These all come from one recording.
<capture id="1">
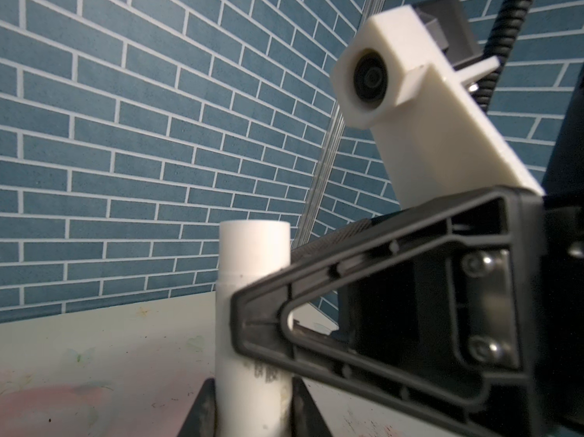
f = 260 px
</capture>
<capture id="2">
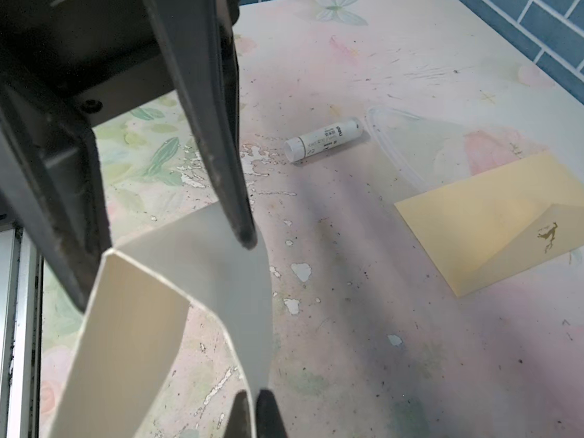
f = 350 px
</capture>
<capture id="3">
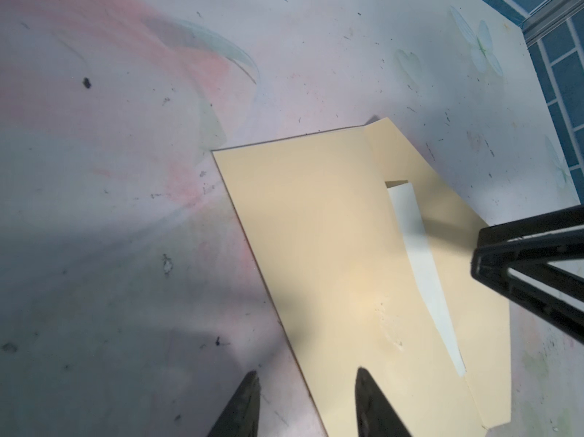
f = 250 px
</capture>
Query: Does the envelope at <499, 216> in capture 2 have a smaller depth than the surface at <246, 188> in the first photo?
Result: yes
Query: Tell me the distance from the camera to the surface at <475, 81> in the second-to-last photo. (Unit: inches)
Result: 21.5 in
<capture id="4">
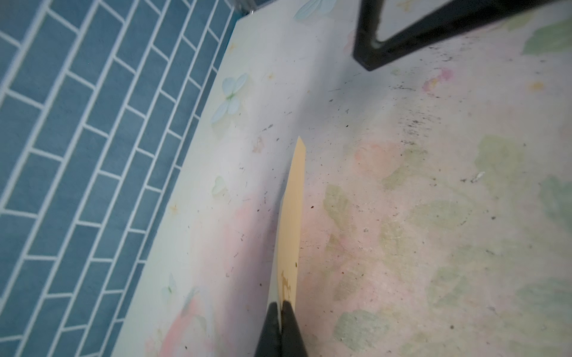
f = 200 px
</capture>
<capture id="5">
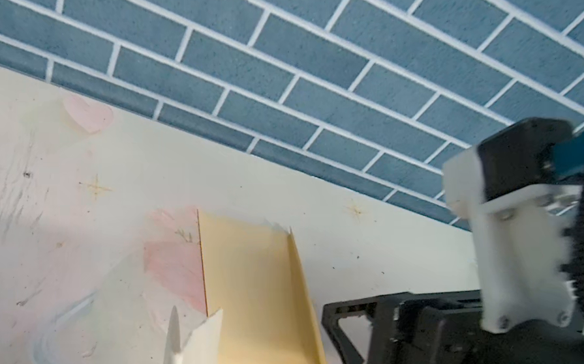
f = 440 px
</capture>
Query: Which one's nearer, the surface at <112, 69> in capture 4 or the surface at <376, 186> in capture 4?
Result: the surface at <376, 186> in capture 4
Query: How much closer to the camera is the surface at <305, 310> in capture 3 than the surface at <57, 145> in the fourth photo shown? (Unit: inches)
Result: 7.9 in
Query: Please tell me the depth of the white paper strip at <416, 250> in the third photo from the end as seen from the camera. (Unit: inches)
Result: 6.6 in
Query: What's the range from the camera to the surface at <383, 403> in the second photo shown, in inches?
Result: 12.0 in
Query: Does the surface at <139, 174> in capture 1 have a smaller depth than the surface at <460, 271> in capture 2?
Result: no
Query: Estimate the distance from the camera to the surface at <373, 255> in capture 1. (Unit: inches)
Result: 3.2 in
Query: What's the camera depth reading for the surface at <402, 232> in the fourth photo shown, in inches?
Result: 7.5 in
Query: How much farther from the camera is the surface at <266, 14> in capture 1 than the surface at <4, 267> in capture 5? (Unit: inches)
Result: 11.4 in
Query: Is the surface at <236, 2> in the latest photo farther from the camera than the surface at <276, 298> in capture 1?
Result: yes
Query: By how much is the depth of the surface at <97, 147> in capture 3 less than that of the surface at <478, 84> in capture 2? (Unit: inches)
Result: 17.2 in
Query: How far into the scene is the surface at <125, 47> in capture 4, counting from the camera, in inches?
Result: 14.4 in
